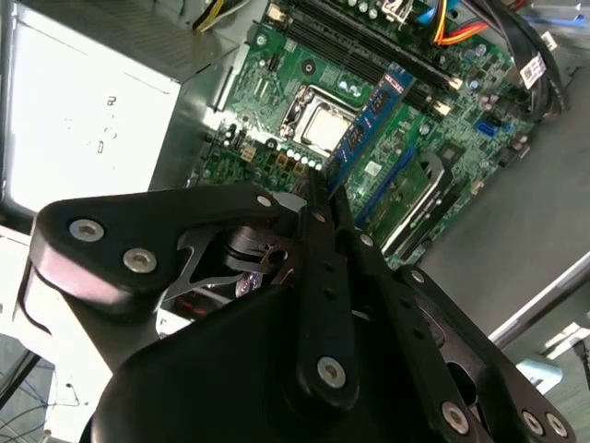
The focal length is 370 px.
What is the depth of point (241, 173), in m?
0.355
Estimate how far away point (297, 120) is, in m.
0.320
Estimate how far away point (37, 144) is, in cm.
19.5
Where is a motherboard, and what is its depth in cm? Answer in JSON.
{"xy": [323, 60], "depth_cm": 29.7}
